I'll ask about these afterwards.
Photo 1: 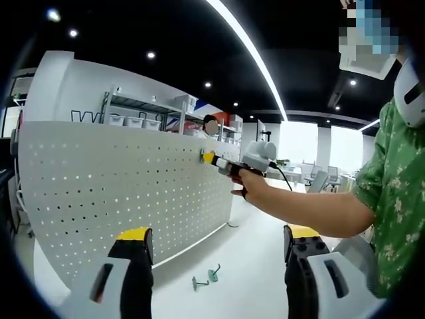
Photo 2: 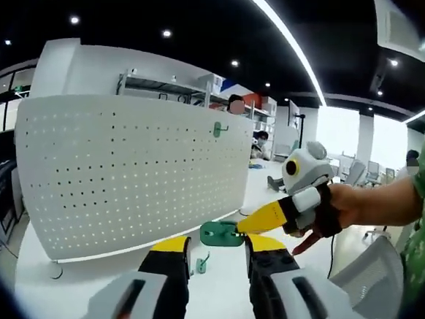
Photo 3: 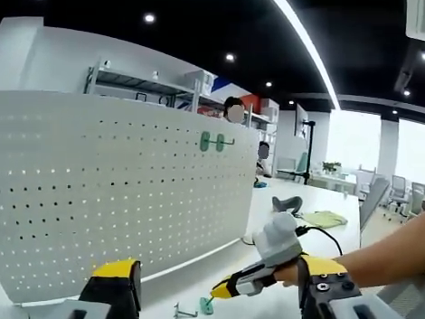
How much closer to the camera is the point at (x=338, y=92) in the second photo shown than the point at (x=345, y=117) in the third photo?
1.65 m
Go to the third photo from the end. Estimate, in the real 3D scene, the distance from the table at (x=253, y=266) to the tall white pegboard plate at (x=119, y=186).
0.43 m
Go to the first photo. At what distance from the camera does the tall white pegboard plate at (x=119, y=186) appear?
0.22 m
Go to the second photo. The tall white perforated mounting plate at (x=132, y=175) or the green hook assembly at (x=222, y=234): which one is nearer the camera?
the green hook assembly
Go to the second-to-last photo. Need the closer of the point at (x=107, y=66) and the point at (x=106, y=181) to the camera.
the point at (x=106, y=181)
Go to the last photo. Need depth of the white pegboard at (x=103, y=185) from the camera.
0.28 m
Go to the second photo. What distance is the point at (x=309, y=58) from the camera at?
2.27 m
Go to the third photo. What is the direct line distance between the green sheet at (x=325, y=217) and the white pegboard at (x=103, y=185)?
0.98 m
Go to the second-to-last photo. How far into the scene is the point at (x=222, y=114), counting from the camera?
0.45 m
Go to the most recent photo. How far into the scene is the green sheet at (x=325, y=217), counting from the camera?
0.84 m
